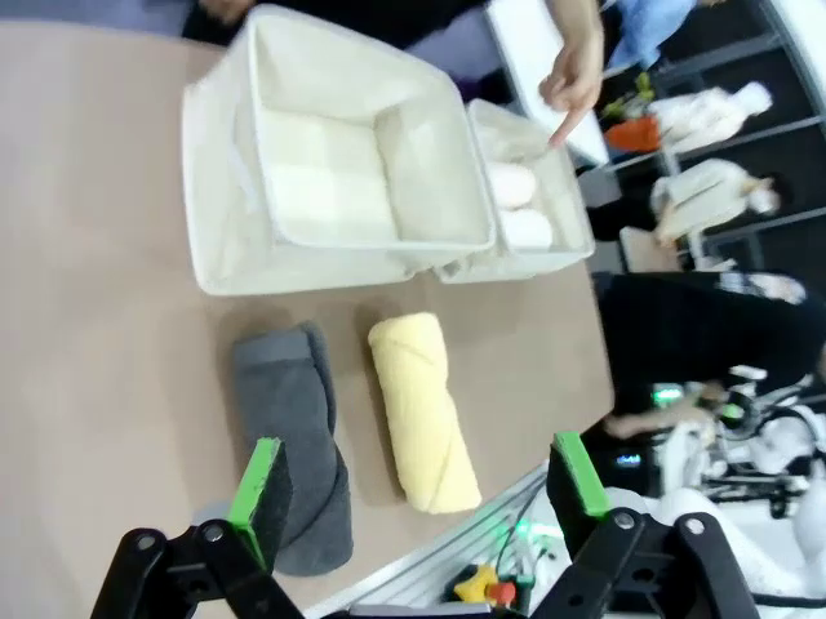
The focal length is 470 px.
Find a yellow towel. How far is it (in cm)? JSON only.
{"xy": [434, 467], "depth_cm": 46.0}
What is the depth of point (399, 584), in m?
0.641
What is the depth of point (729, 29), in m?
3.401
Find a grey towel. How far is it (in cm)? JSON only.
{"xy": [282, 368], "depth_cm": 34.3}
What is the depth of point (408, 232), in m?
0.552
